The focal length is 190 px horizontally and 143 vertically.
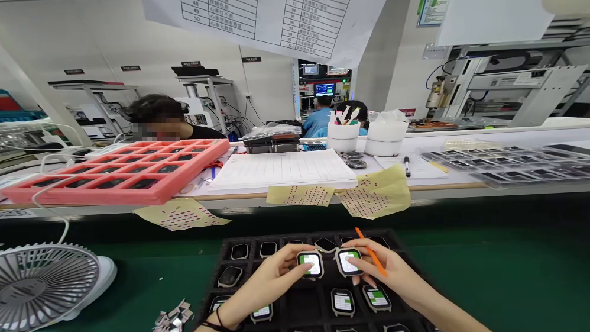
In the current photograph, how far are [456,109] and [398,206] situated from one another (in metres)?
1.437

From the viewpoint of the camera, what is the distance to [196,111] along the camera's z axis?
2.259 metres

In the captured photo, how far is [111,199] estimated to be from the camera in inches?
12.70

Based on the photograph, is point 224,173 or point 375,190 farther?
point 224,173

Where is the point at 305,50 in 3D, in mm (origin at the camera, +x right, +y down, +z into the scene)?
(11, -162, 208)

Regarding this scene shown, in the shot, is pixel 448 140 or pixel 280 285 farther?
pixel 448 140

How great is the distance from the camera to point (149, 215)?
37.9 cm

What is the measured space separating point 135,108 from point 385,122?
1.074 m

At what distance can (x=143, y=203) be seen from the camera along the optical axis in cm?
32.1

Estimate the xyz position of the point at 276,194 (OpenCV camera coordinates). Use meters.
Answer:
(-0.034, 0.070, 0.344)

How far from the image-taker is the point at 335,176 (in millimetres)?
390

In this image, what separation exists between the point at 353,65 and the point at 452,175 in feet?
1.133

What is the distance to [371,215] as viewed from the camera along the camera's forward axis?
407mm

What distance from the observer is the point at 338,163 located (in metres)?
0.457

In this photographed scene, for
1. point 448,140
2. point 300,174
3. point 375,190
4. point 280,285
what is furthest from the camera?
point 448,140

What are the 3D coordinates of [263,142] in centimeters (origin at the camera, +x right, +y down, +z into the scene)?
(-9.4, -9.1, 56.1)

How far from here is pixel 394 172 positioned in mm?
309

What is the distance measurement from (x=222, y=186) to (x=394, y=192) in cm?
33.2

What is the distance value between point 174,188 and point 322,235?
1.223 ft

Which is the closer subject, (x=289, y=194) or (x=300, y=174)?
(x=289, y=194)

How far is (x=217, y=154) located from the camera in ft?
1.788

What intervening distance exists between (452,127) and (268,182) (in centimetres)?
119.7

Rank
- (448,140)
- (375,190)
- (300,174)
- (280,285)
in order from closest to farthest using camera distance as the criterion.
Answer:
(280,285), (375,190), (300,174), (448,140)
